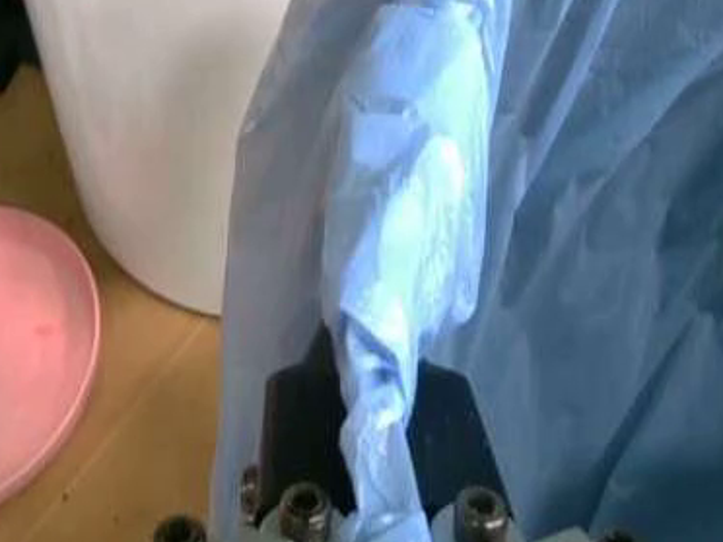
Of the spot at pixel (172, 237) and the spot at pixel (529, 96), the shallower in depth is the spot at pixel (529, 96).
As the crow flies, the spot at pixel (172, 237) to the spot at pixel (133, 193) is 3.7 cm.
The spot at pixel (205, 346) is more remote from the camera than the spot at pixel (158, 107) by 11.4 cm.
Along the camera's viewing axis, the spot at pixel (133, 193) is 45.3 cm out.
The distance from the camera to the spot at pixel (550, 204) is 22.2 cm.
